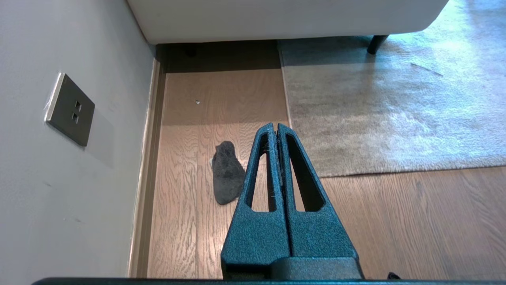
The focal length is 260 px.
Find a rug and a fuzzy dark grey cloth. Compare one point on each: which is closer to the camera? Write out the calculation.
Rug: at (397, 111), depth ≈ 81.3 cm
Fuzzy dark grey cloth: at (229, 173), depth ≈ 67.2 cm
Compare the depths: 67.2 < 81.3
Closer: fuzzy dark grey cloth
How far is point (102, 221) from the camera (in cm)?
47.5
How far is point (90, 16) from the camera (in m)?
0.460
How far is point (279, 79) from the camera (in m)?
0.866
